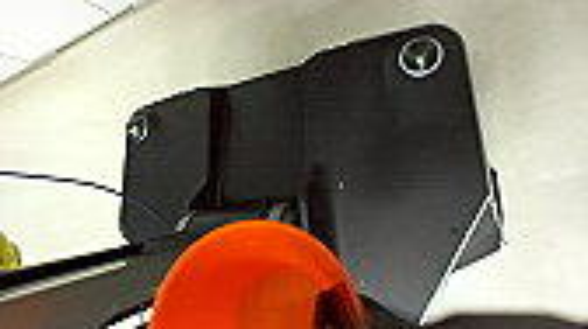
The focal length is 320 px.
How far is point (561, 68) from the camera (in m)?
0.582
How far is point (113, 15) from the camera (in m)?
1.085
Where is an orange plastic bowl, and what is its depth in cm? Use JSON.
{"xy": [246, 281], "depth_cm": 16.6}
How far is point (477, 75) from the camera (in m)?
0.637
